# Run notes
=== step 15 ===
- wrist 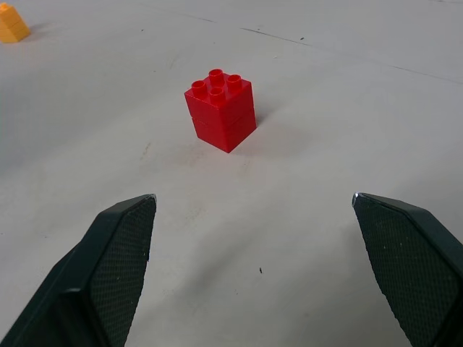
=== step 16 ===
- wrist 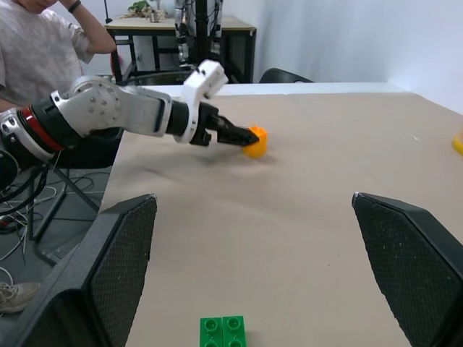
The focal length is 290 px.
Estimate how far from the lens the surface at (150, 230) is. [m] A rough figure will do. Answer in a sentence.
In camera coordinates, the surface at (150, 230) has a depth of 0.09 metres.
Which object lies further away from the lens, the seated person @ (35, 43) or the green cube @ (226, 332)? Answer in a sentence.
In this photo, of the seated person @ (35, 43) and the green cube @ (226, 332), the more distant one is the seated person.
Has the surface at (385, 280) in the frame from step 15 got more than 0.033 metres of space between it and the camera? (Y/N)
Y.
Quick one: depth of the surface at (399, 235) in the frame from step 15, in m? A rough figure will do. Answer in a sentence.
The surface at (399, 235) in the frame from step 15 lies at roughly 0.08 metres from the camera.
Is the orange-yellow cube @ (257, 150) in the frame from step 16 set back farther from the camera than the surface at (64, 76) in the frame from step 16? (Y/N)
N.
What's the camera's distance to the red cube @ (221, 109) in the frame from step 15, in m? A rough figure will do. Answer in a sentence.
The camera sees the red cube @ (221, 109) in the frame from step 15 at a depth of 0.16 metres.
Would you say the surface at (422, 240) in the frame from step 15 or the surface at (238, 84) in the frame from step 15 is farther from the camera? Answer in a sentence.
From the camera's viewpoint, the farther of the surface at (422, 240) in the frame from step 15 and the surface at (238, 84) in the frame from step 15 is the surface at (238, 84) in the frame from step 15.
